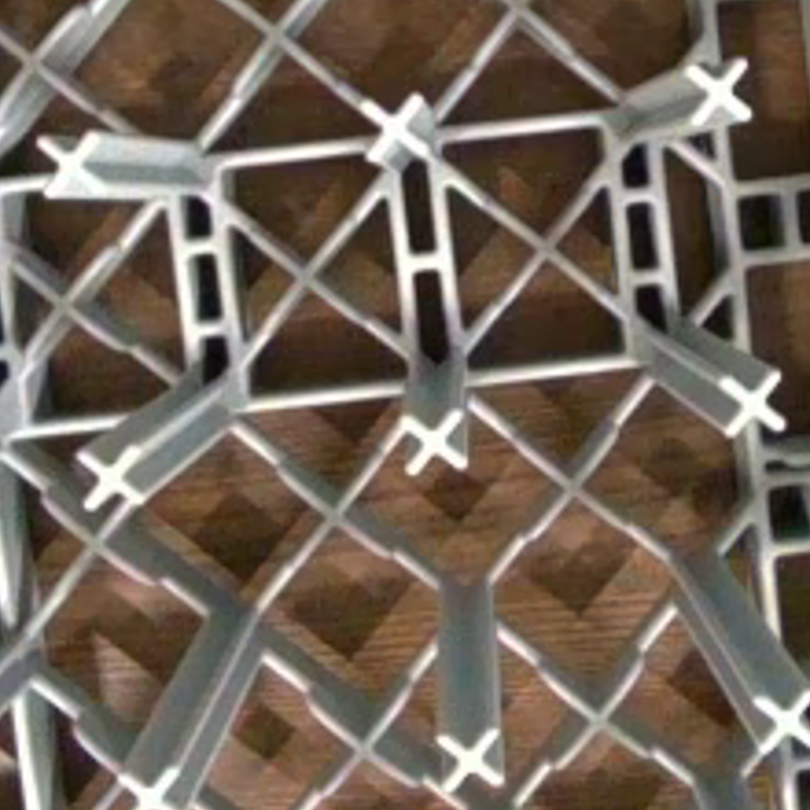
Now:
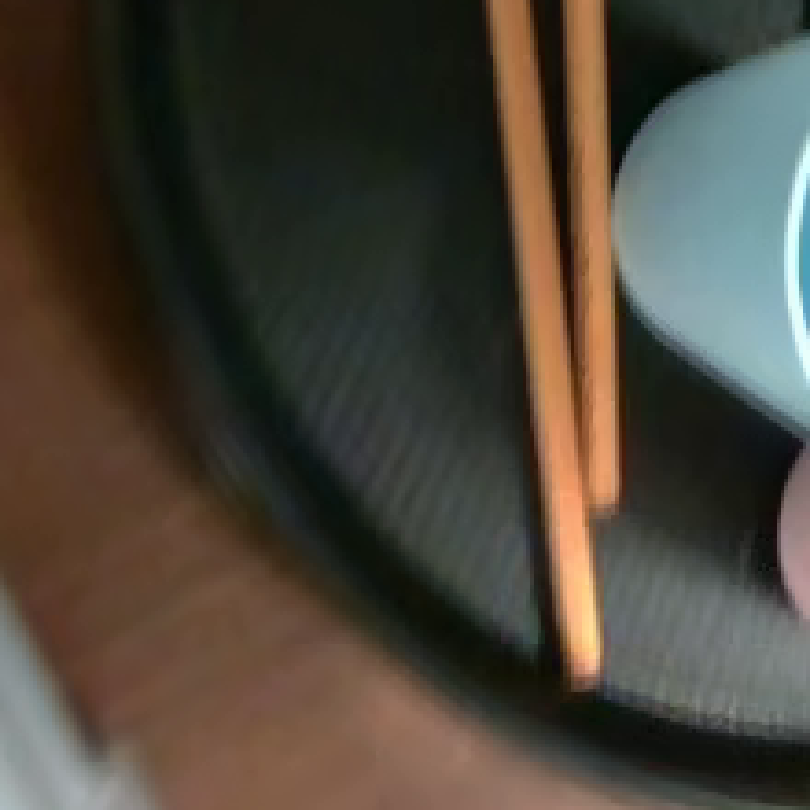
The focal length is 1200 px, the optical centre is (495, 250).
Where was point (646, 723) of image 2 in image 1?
out of view
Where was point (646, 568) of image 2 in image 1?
out of view
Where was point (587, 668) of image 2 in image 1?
out of view
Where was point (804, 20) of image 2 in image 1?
out of view
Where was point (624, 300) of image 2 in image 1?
out of view
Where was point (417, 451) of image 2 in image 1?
out of view
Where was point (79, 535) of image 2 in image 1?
out of view
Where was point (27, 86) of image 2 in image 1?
out of view
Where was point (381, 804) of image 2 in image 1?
out of view
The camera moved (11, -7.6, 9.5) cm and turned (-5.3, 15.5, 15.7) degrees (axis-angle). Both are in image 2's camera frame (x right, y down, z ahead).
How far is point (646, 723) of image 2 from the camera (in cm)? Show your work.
Same point in image 1: out of view, so can't triangulate
Depth ~ 24.7 cm
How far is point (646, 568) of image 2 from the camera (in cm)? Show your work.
Same point in image 1: out of view, so can't triangulate
Depth ~ 25.0 cm
